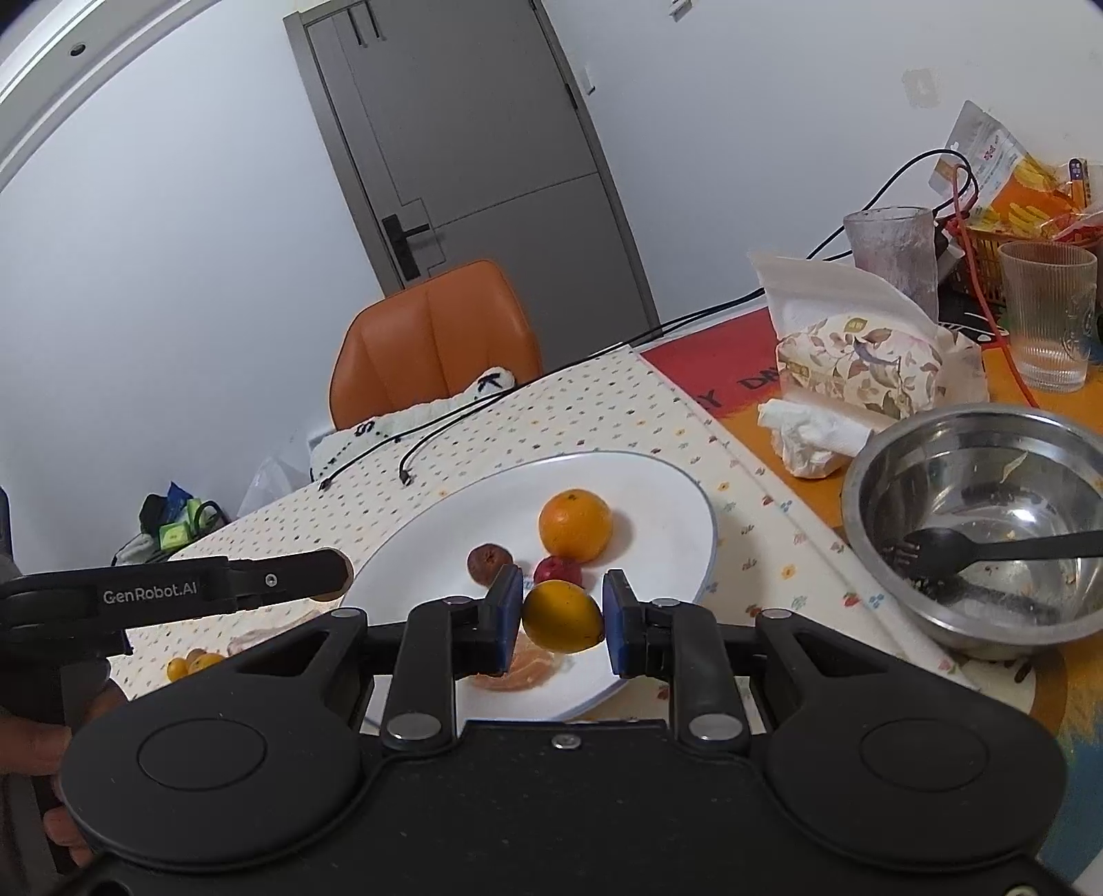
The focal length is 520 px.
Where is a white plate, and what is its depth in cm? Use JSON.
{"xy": [664, 524], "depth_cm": 26.2}
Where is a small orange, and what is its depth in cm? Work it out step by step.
Location: (576, 521)
Opposite edges: (540, 515), (611, 534)
Size in the image = sqrt((611 - 540)^2 + (534 - 515)^2) = 73 px
Actual size ≈ 4.0 cm
Depth = focal length * actual size / size in the image = 520 * 4.0 / 73 = 28.5 cm
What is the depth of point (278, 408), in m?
1.670
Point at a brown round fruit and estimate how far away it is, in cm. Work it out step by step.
Location: (480, 558)
Opposite edges: (471, 577), (501, 546)
Size in the image = sqrt((501 - 471)^2 + (577 - 546)^2) = 43 px
Actual size ≈ 2.5 cm
Depth = focal length * actual size / size in the image = 520 * 2.5 / 43 = 30.2 cm
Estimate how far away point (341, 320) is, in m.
1.623
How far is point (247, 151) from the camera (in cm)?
130.4
